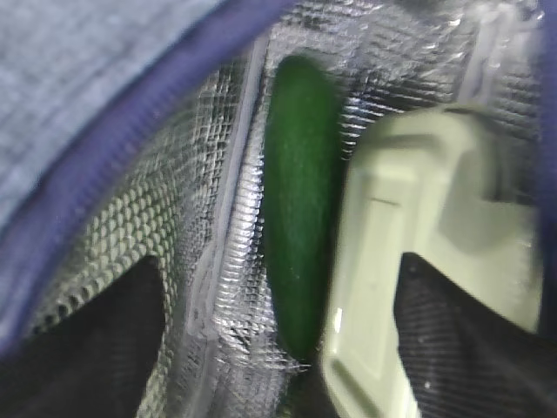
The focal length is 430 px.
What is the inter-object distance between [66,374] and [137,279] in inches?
1.31

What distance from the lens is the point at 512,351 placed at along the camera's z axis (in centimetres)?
7.3

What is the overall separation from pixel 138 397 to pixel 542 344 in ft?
0.288

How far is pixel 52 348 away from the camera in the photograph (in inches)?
2.90

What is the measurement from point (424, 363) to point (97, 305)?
7.4cm

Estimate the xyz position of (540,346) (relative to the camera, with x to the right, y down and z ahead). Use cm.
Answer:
(4.6, 2.7, 7.5)

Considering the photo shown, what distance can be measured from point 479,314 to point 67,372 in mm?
76

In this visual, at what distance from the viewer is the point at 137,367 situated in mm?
101

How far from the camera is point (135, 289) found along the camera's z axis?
9.8cm

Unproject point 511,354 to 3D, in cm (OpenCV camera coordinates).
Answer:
(3.9, 2.7, 7.2)

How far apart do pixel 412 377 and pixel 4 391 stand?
0.286 feet

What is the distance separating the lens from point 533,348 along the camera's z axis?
7.4 cm

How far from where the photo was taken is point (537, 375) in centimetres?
6.5

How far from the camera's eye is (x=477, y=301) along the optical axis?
0.092 meters

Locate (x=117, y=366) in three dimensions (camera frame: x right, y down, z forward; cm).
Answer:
(-3.4, 3.6, 9.0)

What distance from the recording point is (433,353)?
9.4cm

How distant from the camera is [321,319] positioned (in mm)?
213

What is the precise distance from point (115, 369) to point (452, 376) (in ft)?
0.224
